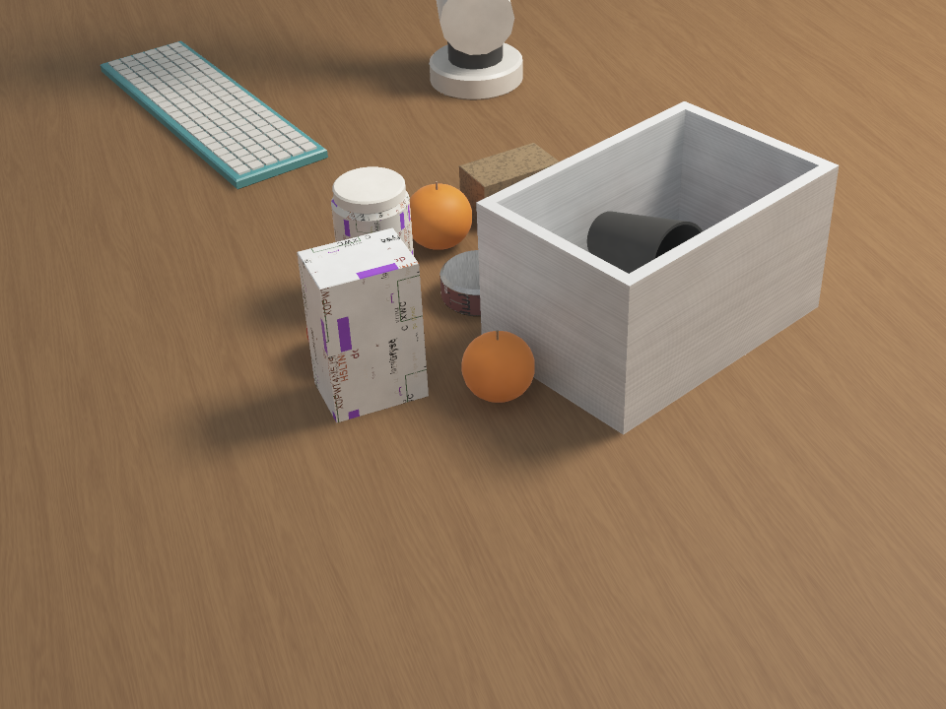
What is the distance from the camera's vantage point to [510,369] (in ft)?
4.155

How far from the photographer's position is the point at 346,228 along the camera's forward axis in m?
1.375

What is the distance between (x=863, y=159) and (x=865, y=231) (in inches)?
6.82

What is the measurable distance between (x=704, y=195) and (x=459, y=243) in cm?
28.4

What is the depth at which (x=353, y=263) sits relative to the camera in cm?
122.8

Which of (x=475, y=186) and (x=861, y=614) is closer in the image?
(x=861, y=614)

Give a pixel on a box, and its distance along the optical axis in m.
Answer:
(365, 323), 1.238 m

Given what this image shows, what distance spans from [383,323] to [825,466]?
1.398 feet

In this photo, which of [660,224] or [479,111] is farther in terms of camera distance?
[479,111]

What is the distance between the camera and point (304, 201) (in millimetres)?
1631

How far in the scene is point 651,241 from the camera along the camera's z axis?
4.190 ft

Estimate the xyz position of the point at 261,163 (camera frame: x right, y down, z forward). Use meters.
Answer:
(-0.265, -0.239, 1.675)

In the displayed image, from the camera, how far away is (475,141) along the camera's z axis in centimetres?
173.8

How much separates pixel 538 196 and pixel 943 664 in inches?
22.57

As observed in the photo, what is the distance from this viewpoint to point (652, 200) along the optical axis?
1454mm

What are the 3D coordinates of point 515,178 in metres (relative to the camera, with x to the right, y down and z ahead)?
(0.049, -0.203, 1.541)

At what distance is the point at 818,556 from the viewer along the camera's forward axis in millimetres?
1128

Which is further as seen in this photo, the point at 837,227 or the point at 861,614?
the point at 837,227
